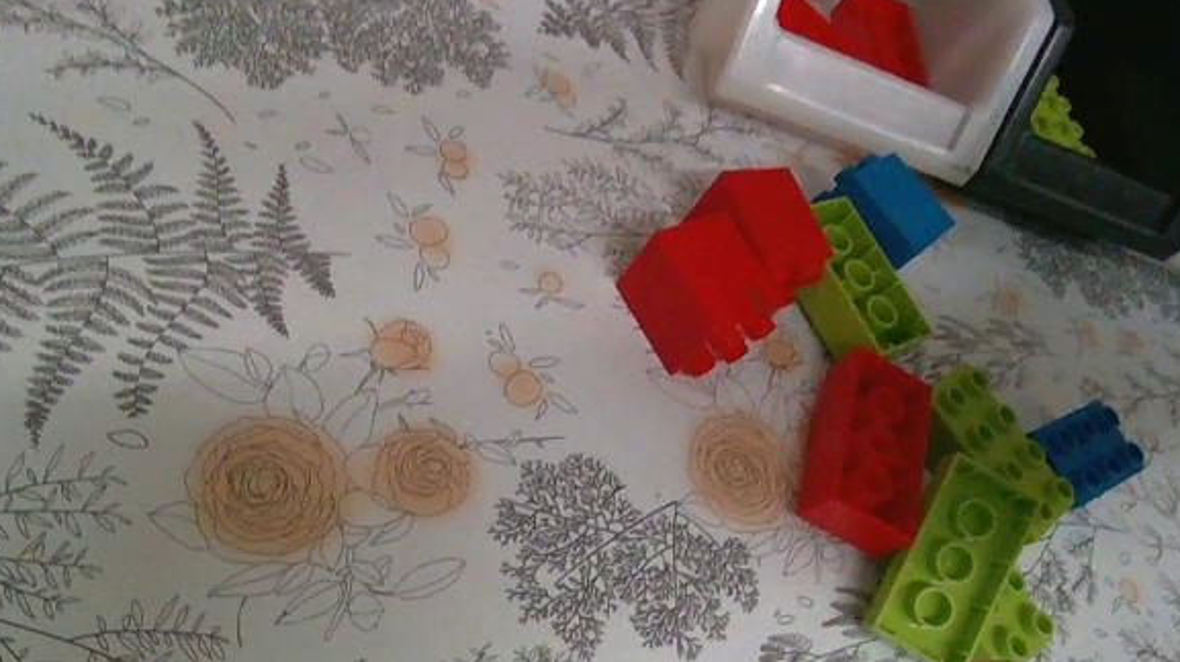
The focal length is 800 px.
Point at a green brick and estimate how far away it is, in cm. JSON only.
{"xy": [859, 305], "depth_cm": 29.5}
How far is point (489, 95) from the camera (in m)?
0.294
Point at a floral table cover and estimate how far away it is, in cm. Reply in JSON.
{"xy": [291, 417], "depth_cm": 21.8}
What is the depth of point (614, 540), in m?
0.237
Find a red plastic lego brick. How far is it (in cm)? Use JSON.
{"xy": [864, 475], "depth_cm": 25.3}
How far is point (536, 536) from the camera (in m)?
0.229
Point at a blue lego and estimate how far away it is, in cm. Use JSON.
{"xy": [1086, 448], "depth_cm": 30.2}
